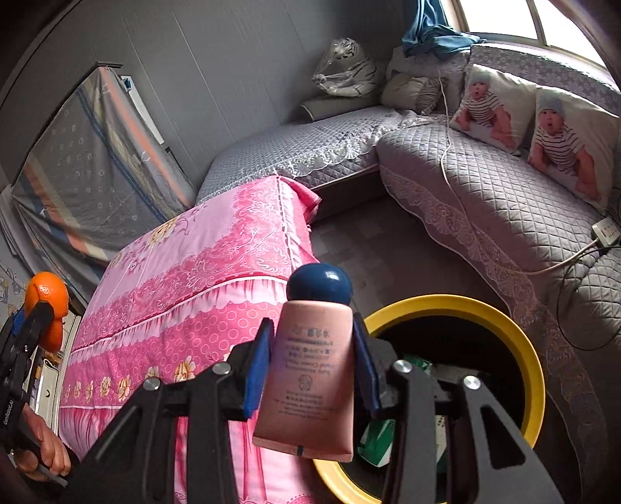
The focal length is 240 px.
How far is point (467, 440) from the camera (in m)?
0.044
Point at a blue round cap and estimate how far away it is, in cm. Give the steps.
Location: (318, 280)
Edge pixels: (289, 280), (351, 285)
Size in pixels = √((351 - 289)² + (285 - 280)²) = 62 px
Actual size ≈ 3.0 cm
Depth = focal length × actual size / size in pixels = 240 × 3.0 / 62 = 11.6 cm
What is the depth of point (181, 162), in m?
1.663
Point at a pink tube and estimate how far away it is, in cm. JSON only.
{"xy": [307, 403], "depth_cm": 9.4}
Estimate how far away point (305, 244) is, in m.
0.545
